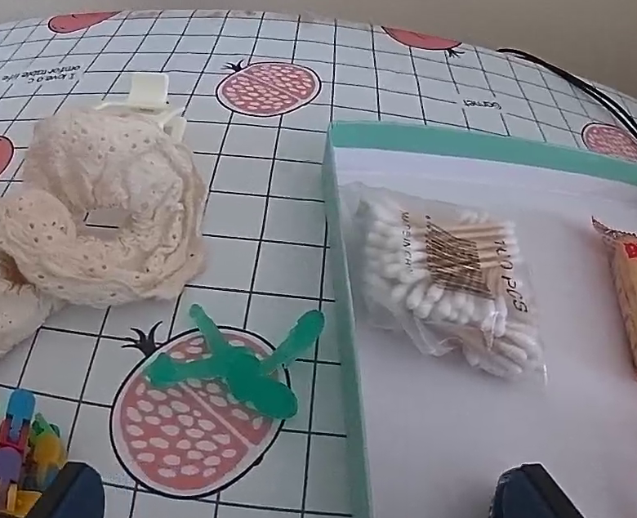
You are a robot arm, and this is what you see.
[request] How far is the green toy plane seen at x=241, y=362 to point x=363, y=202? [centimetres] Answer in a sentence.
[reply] The distance of the green toy plane seen at x=241, y=362 from point x=363, y=202 is about 7.9cm.
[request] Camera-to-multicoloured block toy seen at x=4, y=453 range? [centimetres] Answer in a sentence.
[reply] The camera depth at the multicoloured block toy seen at x=4, y=453 is 11.9cm.
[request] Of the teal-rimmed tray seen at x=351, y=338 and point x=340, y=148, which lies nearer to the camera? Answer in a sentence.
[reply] Between the teal-rimmed tray seen at x=351, y=338 and point x=340, y=148, the one closer to the camera is the teal-rimmed tray seen at x=351, y=338.
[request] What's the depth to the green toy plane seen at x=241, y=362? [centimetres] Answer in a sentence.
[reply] Seen from the camera, the green toy plane seen at x=241, y=362 lies at a depth of 17.4cm.
